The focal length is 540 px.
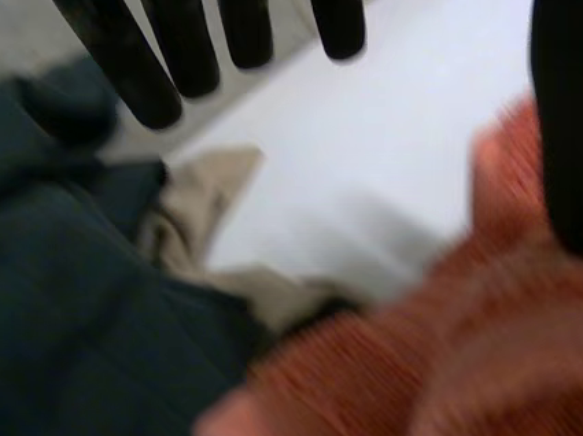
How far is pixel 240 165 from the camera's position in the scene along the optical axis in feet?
1.261

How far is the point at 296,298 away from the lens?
0.581ft

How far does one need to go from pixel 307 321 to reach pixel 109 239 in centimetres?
6.6

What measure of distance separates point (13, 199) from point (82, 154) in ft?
0.310

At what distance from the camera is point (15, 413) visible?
0.409 feet

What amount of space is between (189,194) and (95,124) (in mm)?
75

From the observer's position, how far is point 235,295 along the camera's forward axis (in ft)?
0.566

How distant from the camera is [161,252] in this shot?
0.307 m

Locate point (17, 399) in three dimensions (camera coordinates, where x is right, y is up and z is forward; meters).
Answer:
(-0.061, -0.041, 0.126)

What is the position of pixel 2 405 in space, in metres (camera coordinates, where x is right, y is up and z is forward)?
(-0.064, -0.042, 0.125)

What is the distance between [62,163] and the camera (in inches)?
9.45

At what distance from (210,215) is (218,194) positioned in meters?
0.022

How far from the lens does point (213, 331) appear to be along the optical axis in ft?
0.507

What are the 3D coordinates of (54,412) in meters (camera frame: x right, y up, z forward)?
(-0.053, -0.044, 0.126)

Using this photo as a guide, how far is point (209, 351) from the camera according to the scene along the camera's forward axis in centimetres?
14.9

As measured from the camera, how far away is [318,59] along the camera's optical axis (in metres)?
0.464
